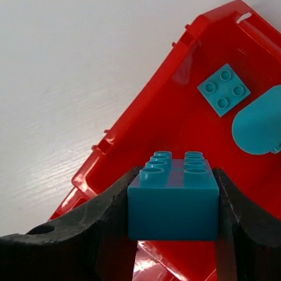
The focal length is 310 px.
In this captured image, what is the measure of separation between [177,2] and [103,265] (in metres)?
0.241

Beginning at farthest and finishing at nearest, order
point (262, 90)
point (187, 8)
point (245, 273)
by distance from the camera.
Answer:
1. point (187, 8)
2. point (262, 90)
3. point (245, 273)

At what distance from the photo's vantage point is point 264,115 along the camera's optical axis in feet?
0.698

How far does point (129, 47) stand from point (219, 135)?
113 millimetres

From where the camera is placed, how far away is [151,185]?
0.374ft

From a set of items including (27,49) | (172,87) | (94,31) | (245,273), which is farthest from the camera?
(27,49)

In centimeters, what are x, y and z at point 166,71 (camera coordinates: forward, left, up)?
(19.4, -1.7, 4.4)

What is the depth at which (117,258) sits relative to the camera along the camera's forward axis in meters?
0.100

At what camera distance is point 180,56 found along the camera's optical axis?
0.192 m

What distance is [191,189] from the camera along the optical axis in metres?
0.108

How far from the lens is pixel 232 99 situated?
0.237 m

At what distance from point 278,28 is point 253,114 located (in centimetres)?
8.7

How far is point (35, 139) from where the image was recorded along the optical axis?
0.313 meters

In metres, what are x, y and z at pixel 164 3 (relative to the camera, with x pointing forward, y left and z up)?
(0.268, -0.021, 0.121)

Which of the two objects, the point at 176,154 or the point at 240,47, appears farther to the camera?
the point at 176,154

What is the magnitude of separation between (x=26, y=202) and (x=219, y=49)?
0.233m

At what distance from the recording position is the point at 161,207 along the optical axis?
0.362 feet

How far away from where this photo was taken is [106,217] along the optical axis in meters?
0.090

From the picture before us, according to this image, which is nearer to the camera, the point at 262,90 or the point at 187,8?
the point at 262,90

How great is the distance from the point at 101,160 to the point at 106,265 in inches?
4.76

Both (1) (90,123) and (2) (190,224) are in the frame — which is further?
(1) (90,123)

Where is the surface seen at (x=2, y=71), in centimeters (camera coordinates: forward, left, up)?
(31.9, 13.2, 6.7)

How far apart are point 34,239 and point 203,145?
0.208 m
